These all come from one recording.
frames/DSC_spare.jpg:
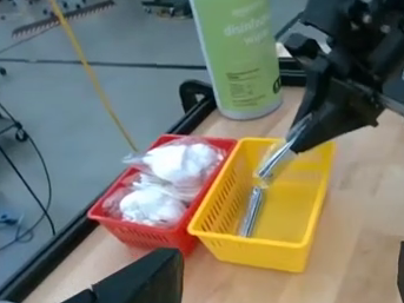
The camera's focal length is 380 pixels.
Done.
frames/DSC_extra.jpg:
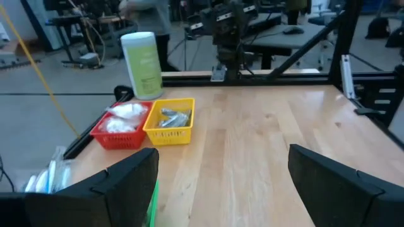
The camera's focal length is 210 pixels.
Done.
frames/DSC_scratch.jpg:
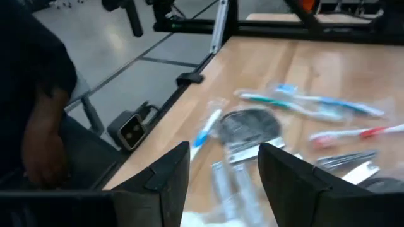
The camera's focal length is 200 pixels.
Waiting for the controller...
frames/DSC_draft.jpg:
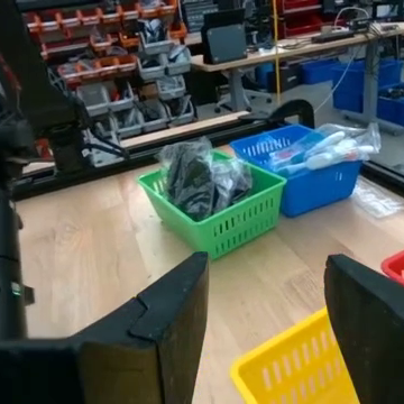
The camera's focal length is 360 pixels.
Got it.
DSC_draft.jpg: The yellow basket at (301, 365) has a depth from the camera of 215 mm.
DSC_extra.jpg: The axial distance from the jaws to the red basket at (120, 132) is 323 mm.
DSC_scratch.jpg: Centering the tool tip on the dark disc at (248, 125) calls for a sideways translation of 58 mm right.
